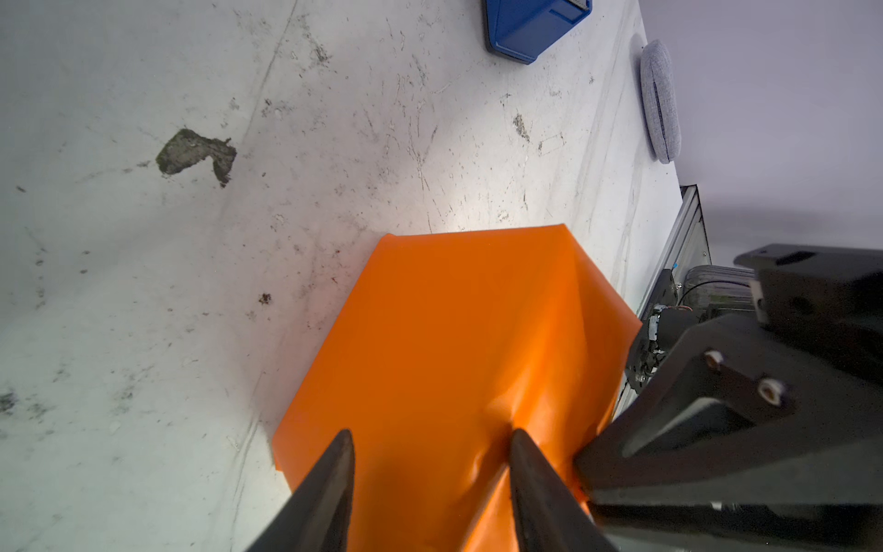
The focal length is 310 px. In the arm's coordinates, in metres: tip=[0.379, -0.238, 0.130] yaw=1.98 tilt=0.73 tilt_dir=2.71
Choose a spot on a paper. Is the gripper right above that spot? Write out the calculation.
Paper: pixel (454, 335)
Where the gripper would land: (430, 452)
Offset right in the image ≈ 0.017 m
Offset up in the image ≈ 0.030 m
Image right, in the arm's axes = (cos(yaw), sin(yaw)) = (cos(1.98), sin(1.98)) = (-0.398, 0.917)
Image up, in the arm's axes = (-sin(yaw), cos(yaw)) = (-0.917, -0.398)
Move = offset right * image right + offset up * image up = 0.017 * (-0.398, 0.917) + 0.030 * (-0.917, -0.398) = (-0.034, 0.004) m
Goal = tip + move = (0.379, -0.238) + (-0.034, 0.004) = (0.345, -0.234) m
Distance to move = sqrt((-0.034)^2 + 0.004^2) = 0.034 m
Lined up (within 0.02 m)? 0.034 >= 0.02, so no
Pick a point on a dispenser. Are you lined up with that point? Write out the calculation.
Dispenser: pixel (530, 23)
Where the gripper would land: (430, 452)
Offset right in the image ≈ 0.144 m
Offset up in the image ≈ 0.227 m
Image right, in the arm's axes = (cos(yaw), sin(yaw)) = (cos(1.98), sin(1.98)) = (-0.398, 0.917)
Image up, in the arm's axes = (-sin(yaw), cos(yaw)) = (-0.917, -0.398)
Move = offset right * image right + offset up * image up = 0.144 * (-0.398, 0.917) + 0.227 * (-0.917, -0.398) = (-0.265, 0.042) m
Goal = tip + move = (0.379, -0.238) + (-0.265, 0.042) = (0.114, -0.196) m
Distance to move = sqrt((-0.265)^2 + 0.042^2) = 0.268 m
Lined up (within 0.02 m)? 0.268 >= 0.02, so no
